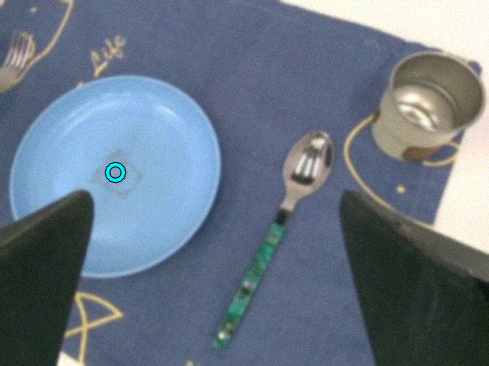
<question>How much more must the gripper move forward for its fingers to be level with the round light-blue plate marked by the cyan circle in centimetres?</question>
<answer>~16.1 centimetres</answer>
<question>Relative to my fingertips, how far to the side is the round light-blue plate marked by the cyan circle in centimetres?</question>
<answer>left: 10.5 centimetres</answer>
